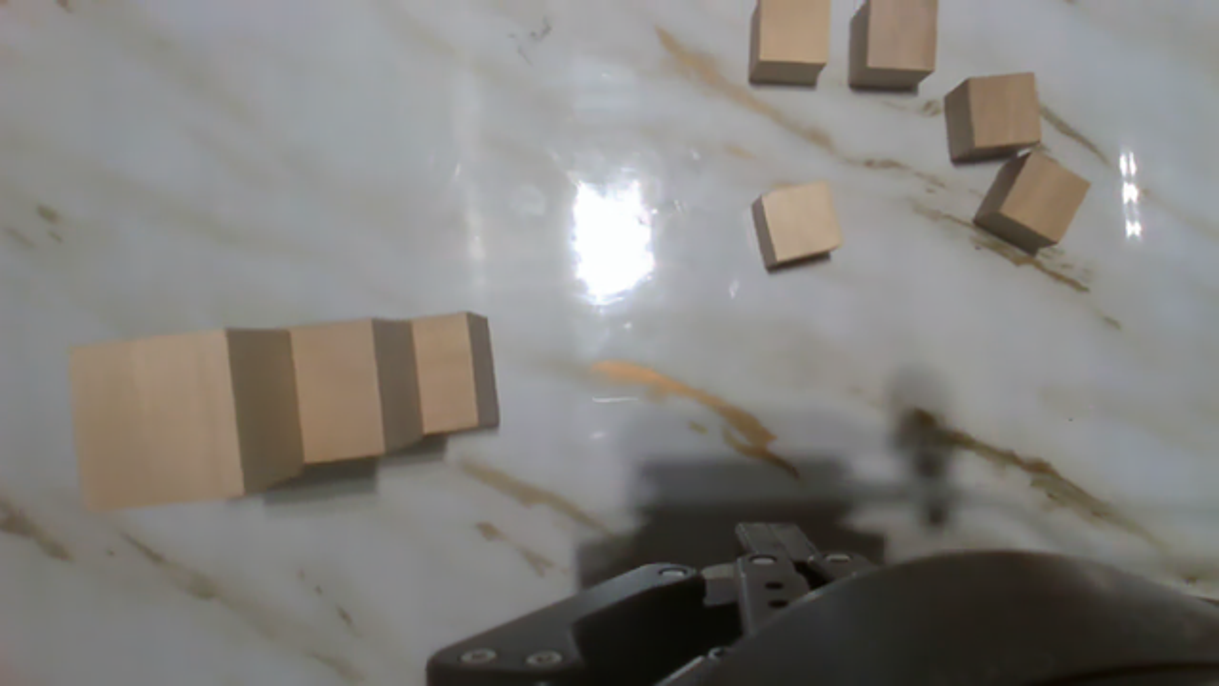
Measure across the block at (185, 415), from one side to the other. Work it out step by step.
Physical size ≈ 4.8 cm
Opposite edges: (177, 337), (194, 500)
Size in the image = √((194 − 177)² + (500 − 337)²) = 164 px
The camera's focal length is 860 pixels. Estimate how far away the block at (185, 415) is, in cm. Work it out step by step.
Depth = focal length × physical size / size in the image = 860 × 4.8 / 164 = 25.2 cm
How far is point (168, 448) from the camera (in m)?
0.25
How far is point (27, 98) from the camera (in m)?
0.40
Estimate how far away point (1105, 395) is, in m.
0.40
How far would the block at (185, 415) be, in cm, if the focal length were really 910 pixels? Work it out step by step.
Depth = focal length × physical size / size in the image = 910 × 4.8 / 164 = 26.6 cm
